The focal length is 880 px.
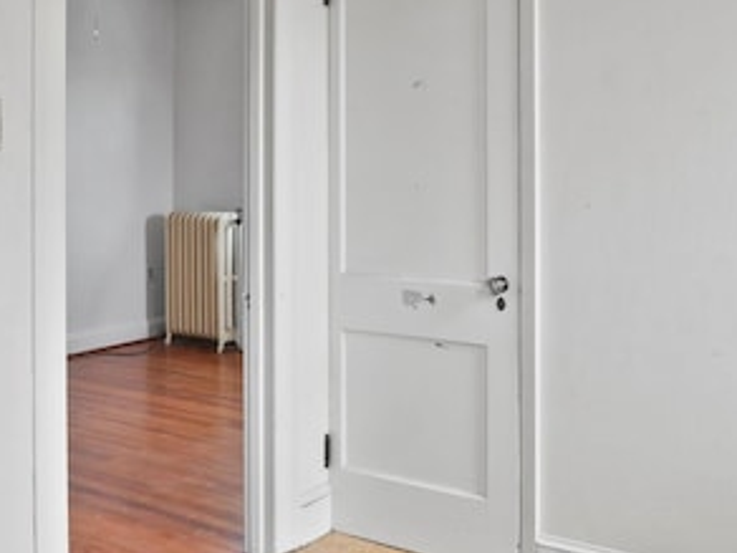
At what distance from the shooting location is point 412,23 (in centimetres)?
275

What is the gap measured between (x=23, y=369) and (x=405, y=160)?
1.32 m

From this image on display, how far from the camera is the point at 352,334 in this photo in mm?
3030

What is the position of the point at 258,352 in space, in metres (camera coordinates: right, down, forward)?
(-0.35, 0.23, 2.86)

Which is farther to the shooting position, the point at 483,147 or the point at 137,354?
the point at 137,354

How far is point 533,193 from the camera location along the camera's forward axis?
8.49 feet

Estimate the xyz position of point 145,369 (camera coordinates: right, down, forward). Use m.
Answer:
(-1.38, 0.56, 5.52)

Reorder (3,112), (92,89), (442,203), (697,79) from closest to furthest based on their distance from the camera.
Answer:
(3,112) < (697,79) < (442,203) < (92,89)

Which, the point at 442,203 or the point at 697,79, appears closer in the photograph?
the point at 697,79

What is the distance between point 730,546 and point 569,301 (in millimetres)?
738

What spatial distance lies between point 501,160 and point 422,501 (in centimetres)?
111

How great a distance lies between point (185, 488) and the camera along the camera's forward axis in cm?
351

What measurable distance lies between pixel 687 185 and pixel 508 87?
584 mm

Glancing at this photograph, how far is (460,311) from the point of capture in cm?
278

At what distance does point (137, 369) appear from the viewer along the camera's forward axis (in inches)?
217

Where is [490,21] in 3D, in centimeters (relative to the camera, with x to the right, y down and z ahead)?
(37, -78, 261)

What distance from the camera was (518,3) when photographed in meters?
2.55

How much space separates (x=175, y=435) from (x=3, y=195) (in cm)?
237

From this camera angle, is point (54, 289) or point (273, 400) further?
point (273, 400)

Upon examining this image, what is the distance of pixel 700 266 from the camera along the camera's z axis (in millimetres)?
2390

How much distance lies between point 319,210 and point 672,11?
1.28 meters

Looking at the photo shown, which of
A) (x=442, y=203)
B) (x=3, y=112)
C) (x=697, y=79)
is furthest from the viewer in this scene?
(x=442, y=203)

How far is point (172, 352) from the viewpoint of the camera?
6057 millimetres
